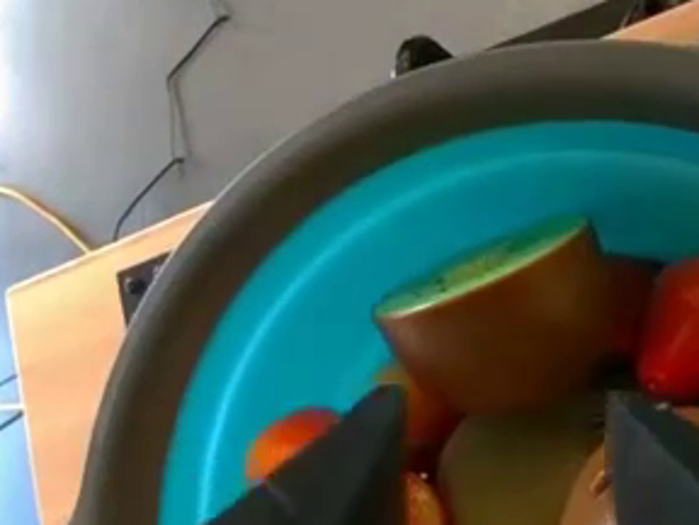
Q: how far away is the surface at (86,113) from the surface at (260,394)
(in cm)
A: It's about 165 cm.
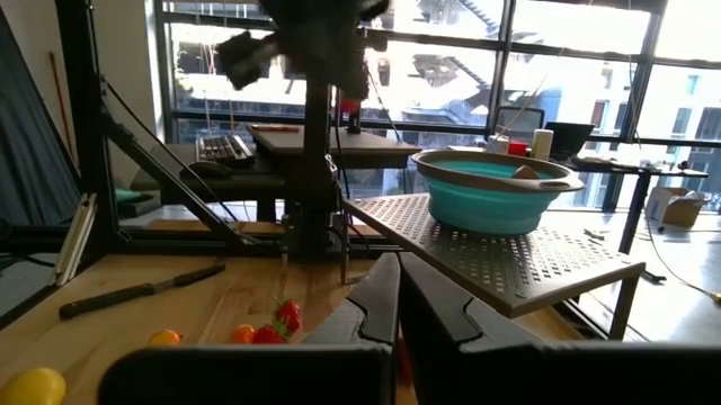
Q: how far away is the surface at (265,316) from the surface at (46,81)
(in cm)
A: It's about 358 cm.
